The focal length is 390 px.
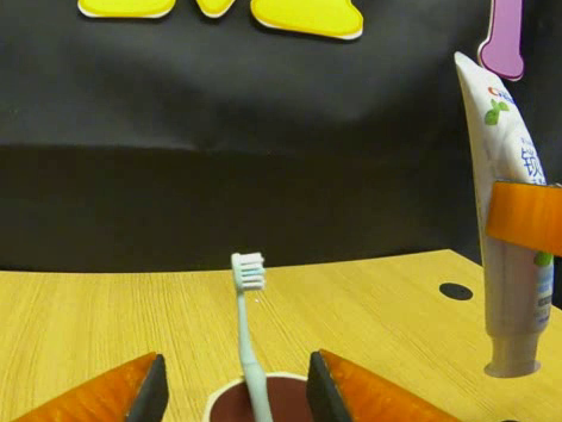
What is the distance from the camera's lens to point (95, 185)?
0.429 meters

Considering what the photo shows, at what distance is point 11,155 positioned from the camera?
14.60 inches

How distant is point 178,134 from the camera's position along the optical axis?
44.3 centimetres

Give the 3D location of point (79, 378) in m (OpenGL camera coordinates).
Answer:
(-0.177, -0.172, -0.276)

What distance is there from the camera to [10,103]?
35.1 centimetres

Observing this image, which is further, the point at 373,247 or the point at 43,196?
the point at 373,247

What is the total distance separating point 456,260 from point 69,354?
665 millimetres

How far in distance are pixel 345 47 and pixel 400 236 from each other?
379 millimetres

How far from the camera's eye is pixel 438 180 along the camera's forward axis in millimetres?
645

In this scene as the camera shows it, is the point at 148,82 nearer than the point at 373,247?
Yes

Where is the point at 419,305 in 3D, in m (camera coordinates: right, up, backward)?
(0.198, -0.151, -0.500)

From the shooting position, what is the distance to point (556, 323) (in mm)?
456

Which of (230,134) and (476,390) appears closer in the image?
(476,390)

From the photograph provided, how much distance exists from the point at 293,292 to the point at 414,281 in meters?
0.208

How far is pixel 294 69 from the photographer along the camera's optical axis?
45.8cm

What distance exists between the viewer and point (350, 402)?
0.110 metres

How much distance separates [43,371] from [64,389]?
33 mm

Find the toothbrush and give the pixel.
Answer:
(251,353)
